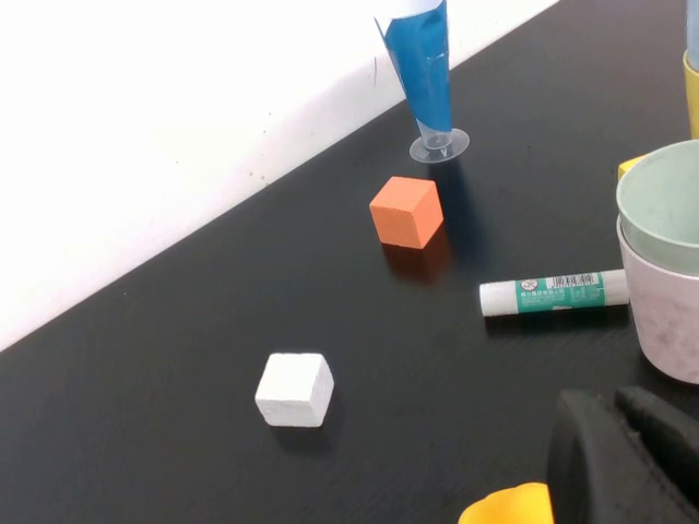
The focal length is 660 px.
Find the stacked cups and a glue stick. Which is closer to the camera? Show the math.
Stacked cups: pixel (668, 255), depth ≈ 28.4 cm
Glue stick: pixel (555, 292), depth ≈ 39.0 cm
Comparison: 28.4 < 39.0
Answer: stacked cups
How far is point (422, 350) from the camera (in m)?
0.415
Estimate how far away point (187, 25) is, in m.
0.532
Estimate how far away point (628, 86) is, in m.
0.594
